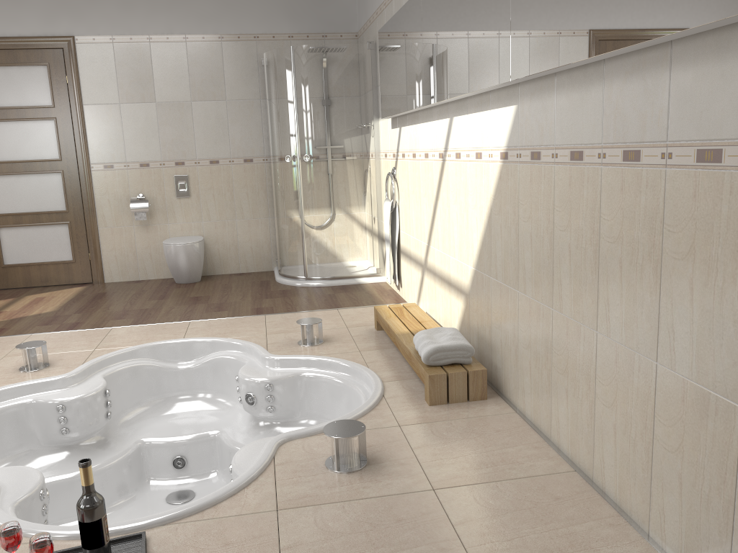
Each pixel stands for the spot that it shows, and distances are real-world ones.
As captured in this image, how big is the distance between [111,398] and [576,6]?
3006mm

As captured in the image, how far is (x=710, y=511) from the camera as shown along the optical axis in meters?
1.51

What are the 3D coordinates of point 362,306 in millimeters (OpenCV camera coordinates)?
(-43, 211, 4511)

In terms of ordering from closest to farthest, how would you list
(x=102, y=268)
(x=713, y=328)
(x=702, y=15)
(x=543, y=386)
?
(x=702, y=15)
(x=713, y=328)
(x=543, y=386)
(x=102, y=268)

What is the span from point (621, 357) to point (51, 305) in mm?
4475

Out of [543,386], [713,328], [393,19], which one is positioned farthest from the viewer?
[393,19]

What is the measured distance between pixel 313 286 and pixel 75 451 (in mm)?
2407

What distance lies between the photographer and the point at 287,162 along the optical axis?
17.0 feet

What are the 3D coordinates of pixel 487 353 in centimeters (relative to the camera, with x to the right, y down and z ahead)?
(55, 36, 297)

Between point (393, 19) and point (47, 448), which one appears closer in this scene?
point (47, 448)

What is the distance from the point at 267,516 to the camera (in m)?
1.94

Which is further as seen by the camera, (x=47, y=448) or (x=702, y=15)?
(x=47, y=448)

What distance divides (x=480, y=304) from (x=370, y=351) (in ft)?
2.51

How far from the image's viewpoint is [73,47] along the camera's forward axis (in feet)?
17.7

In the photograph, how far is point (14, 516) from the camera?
210cm

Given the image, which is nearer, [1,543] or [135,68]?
[1,543]

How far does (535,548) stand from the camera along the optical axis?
1736 millimetres

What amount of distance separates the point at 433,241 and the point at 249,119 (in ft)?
9.06

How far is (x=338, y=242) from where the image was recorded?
5.23 meters

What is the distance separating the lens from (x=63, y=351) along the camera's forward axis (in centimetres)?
374

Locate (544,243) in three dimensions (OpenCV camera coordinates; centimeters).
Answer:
(63, -12, 229)

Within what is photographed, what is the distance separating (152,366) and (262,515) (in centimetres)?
200

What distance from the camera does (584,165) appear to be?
6.44 ft
